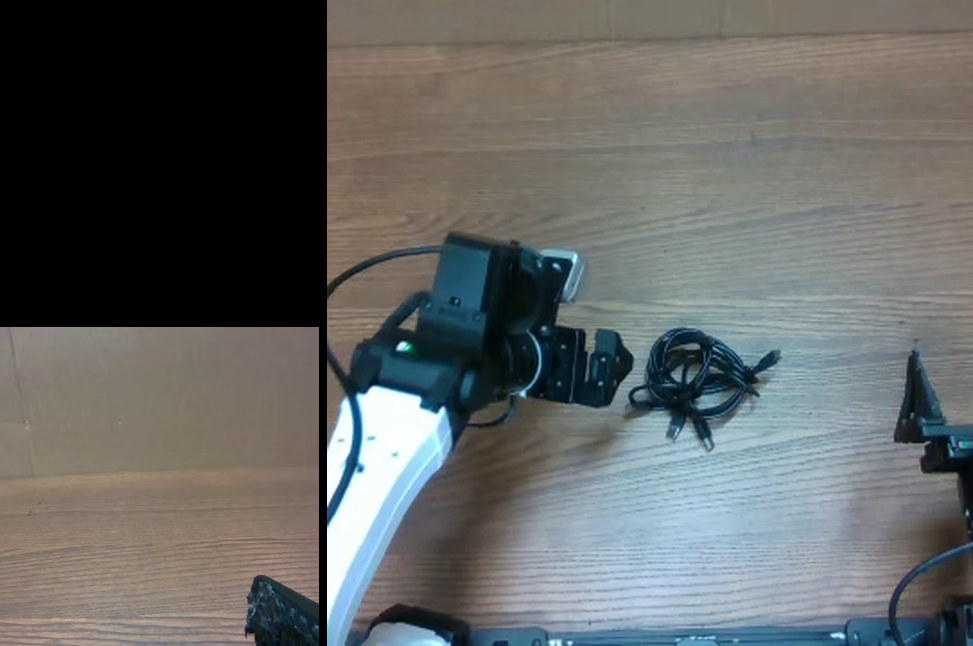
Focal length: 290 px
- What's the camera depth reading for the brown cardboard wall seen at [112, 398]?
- 22.2 inches or so.
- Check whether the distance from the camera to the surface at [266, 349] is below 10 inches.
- no
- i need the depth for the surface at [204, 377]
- Close to 22.6 inches.
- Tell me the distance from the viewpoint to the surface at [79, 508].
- The depth is 19.2 inches.
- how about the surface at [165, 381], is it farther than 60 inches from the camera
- no
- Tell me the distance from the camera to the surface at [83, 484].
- Close to 22.5 inches.
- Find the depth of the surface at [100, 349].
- Close to 20.6 inches.
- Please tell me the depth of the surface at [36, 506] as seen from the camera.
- Close to 19.3 inches.
